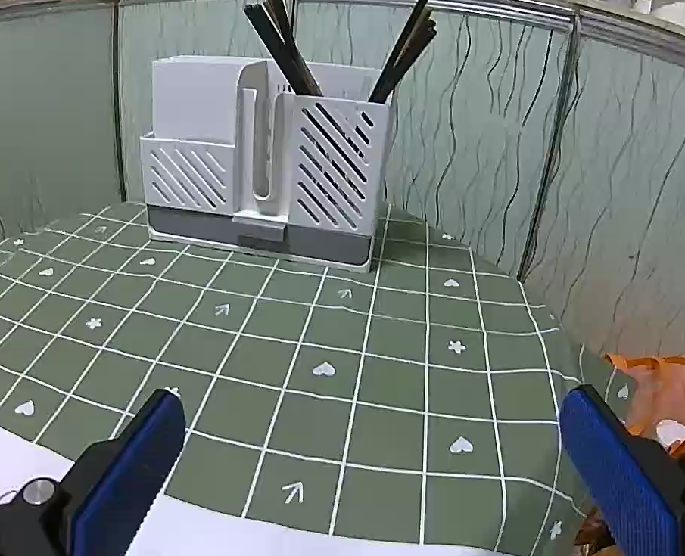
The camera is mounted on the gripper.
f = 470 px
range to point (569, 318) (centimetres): 72.5
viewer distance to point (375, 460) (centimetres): 26.5
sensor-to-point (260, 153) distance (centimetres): 40.7
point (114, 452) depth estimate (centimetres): 8.1
